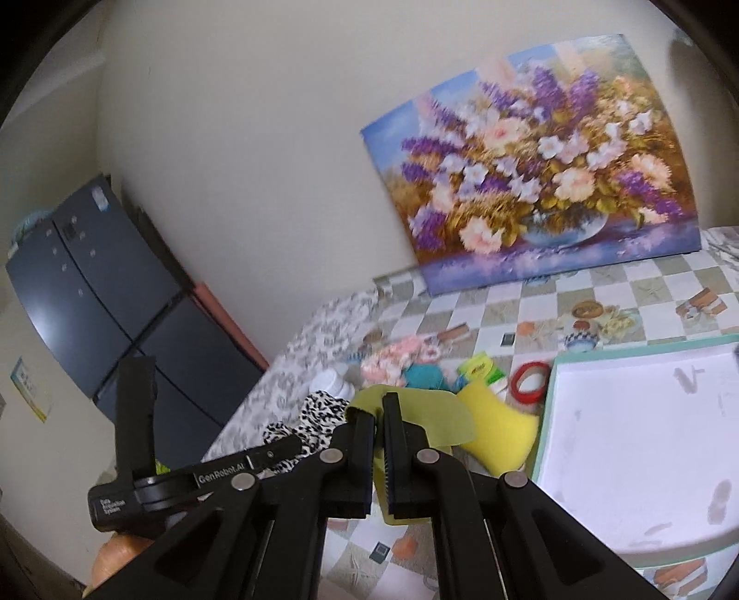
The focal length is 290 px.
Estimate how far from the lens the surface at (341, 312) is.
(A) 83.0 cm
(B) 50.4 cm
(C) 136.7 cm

(A) 83.0 cm

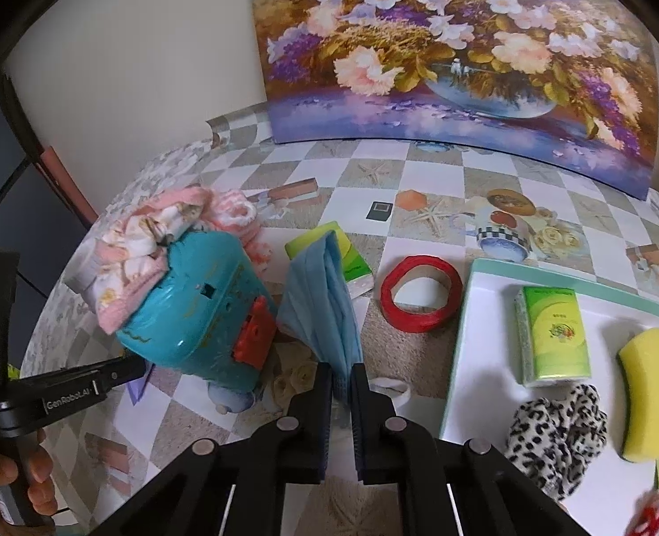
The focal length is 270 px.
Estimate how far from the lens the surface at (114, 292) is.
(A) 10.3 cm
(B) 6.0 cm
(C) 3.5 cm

(A) 10.3 cm

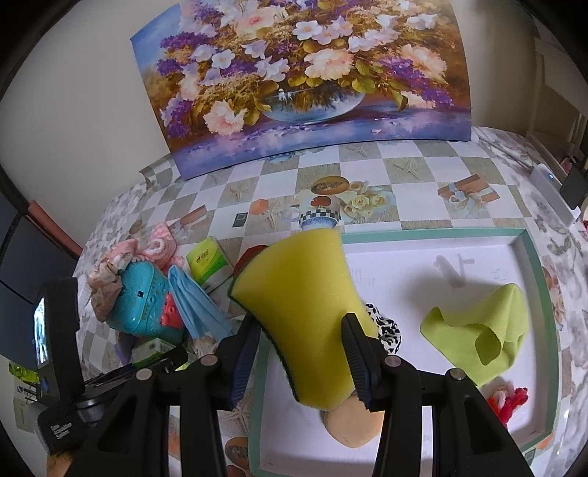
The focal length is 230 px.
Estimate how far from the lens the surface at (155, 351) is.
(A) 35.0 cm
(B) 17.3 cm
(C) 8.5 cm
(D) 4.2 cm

(B) 17.3 cm

